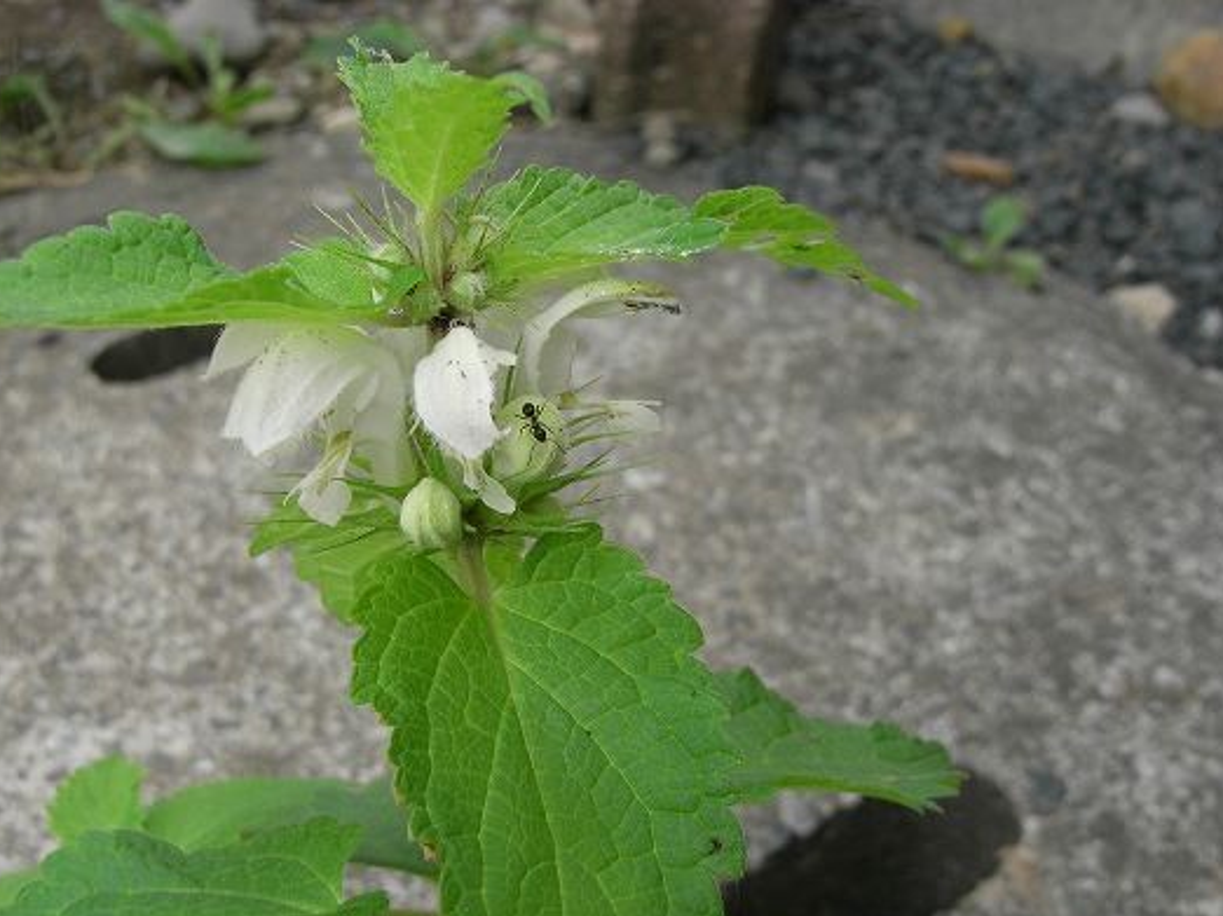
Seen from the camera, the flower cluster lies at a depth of 11 inches.
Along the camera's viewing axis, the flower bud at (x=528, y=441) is 11 inches out.
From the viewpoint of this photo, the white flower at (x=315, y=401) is 11 inches away.
